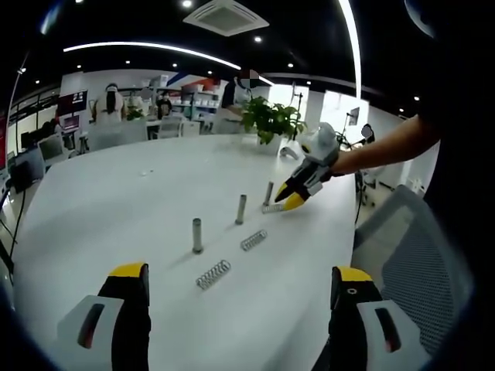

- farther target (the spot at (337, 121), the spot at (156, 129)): the spot at (337, 121)
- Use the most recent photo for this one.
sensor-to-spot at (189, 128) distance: 9.6 feet
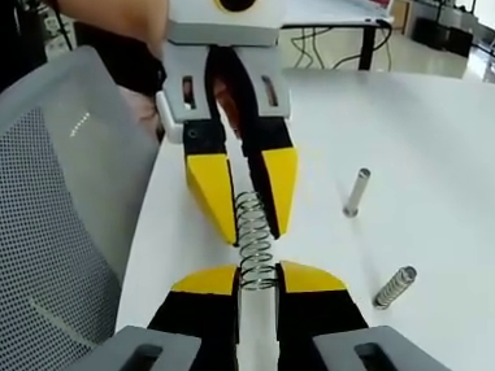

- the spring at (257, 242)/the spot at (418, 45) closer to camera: the spring at (257, 242)
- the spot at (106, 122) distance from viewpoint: 0.9 feet
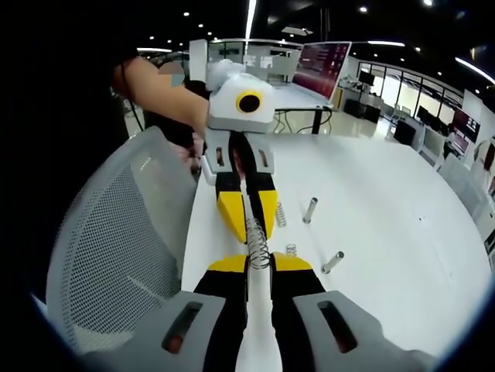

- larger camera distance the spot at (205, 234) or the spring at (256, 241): the spot at (205, 234)
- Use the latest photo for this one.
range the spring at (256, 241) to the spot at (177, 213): 0.7 feet
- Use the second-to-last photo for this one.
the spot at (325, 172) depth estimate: 1.1 feet
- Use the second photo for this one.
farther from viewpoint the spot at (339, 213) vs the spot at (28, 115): the spot at (339, 213)
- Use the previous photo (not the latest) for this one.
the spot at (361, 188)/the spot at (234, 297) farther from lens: the spot at (361, 188)
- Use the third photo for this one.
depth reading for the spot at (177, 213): 0.9 feet
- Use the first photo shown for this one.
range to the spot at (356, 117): 7.9 feet
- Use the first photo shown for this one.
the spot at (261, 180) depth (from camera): 1.7 feet
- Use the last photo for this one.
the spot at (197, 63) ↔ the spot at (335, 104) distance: 15.5 feet
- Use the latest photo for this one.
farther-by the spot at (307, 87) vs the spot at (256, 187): 1.3 feet
